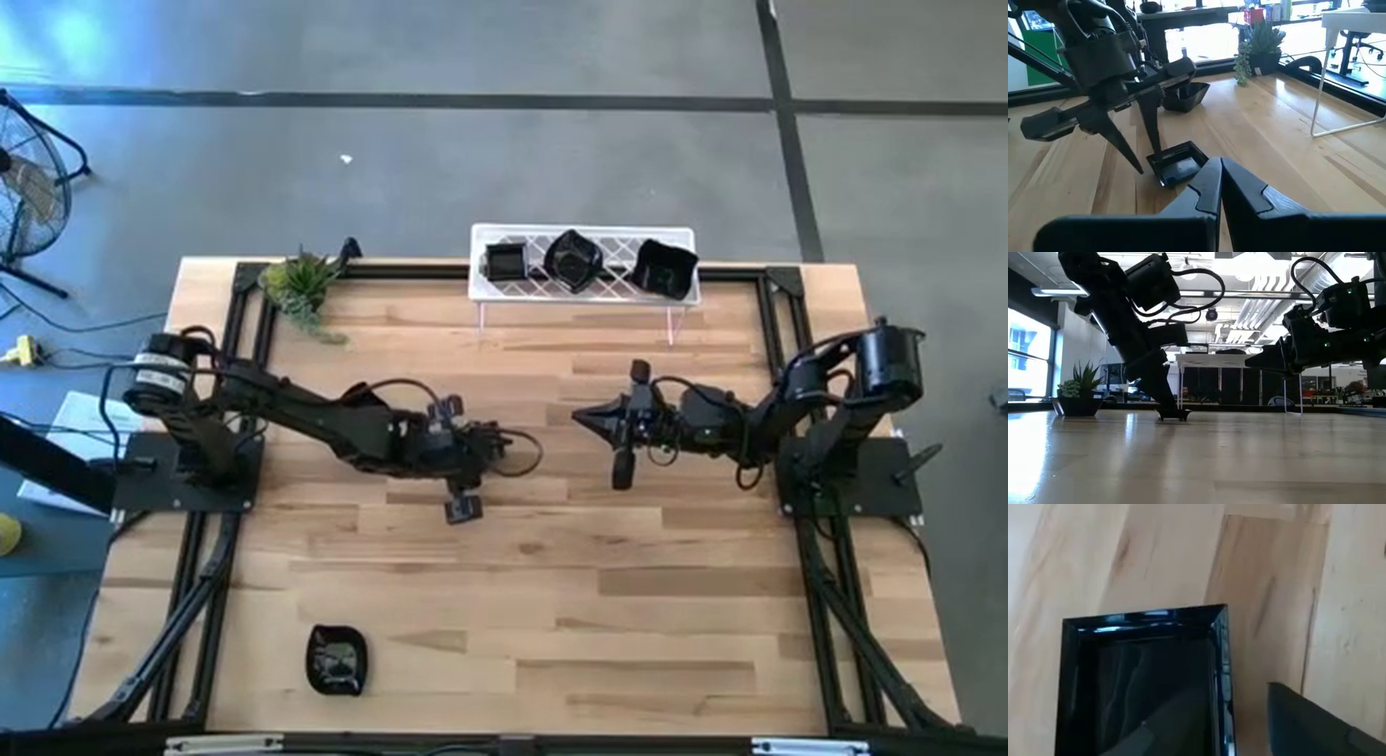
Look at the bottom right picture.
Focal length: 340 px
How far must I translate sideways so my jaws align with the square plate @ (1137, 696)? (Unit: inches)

1.4in to the left

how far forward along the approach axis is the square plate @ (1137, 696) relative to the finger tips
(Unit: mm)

11mm

